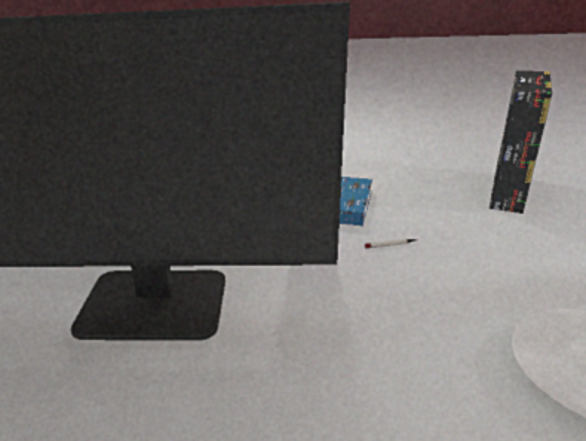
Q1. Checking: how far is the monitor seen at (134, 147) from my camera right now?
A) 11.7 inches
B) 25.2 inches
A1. B

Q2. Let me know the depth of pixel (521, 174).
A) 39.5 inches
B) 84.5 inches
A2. A

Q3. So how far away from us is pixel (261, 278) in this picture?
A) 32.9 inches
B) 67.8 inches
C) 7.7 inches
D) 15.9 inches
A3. A

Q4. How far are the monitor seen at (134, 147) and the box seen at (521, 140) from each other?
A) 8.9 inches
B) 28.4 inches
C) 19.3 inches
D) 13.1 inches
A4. B

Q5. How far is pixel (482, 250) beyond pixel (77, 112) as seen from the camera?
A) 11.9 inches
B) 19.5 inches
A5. A

